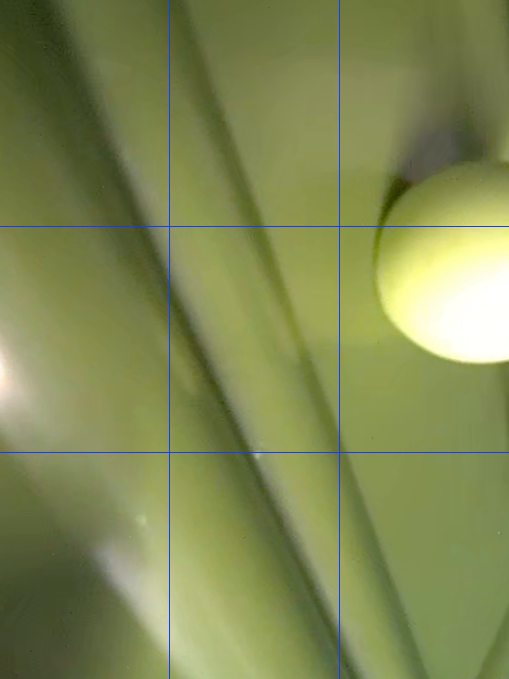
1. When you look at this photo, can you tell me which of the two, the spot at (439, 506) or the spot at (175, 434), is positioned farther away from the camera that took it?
the spot at (439, 506)
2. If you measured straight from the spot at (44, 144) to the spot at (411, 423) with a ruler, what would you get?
5 cm
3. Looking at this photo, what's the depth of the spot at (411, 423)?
8 cm
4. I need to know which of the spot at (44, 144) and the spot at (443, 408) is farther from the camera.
the spot at (443, 408)
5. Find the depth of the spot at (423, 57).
7 cm
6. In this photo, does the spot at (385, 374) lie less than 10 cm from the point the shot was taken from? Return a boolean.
true
